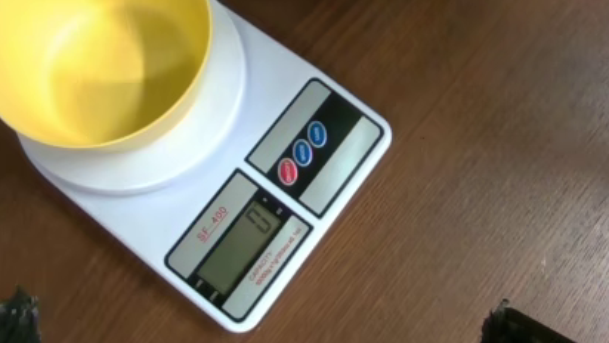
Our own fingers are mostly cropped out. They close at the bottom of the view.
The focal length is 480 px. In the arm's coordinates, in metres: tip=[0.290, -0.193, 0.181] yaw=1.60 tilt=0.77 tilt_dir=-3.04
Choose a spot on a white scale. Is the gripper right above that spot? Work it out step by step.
White scale: at (222, 201)
Going straight down, the gripper lands at: (288, 320)
Error right in the image ≈ -0.037 m
Error up in the image ≈ 0.064 m
Image right, in the arm's axes = (cos(yaw), sin(yaw)) = (cos(1.60), sin(1.60)) = (-0.029, 1.000)
Image up, in the arm's axes = (-sin(yaw), cos(yaw)) = (-1.000, -0.029)
Move = error right × image right + error up × image up = -0.037 × (-0.029, 1.000) + 0.064 × (-1.000, -0.029) = (-0.063, -0.039) m
New position = tip + move = (0.290, -0.193) + (-0.063, -0.039) = (0.227, -0.232) m
Distance to move = √((-0.063)² + (-0.039)²) = 0.074 m
Lined up (within 0.02 m)? 0.074 ≥ 0.02, so no
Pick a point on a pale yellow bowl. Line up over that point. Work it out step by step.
Pale yellow bowl: at (93, 43)
Going straight down, the gripper lands at: (288, 320)
Error right in the image ≈ -0.114 m
Error up in the image ≈ 0.154 m
Image right, in the arm's axes = (cos(yaw), sin(yaw)) = (cos(1.60), sin(1.60)) = (-0.029, 1.000)
Image up, in the arm's axes = (-sin(yaw), cos(yaw)) = (-1.000, -0.029)
Move = error right × image right + error up × image up = -0.114 × (-0.029, 1.000) + 0.154 × (-1.000, -0.029) = (-0.151, -0.118) m
New position = tip + move = (0.290, -0.193) + (-0.151, -0.118) = (0.139, -0.311) m
Distance to move = √((-0.151)² + (-0.118)²) = 0.192 m
Lined up before moving (within 0.02 m)? 0.192 ≥ 0.02, so no
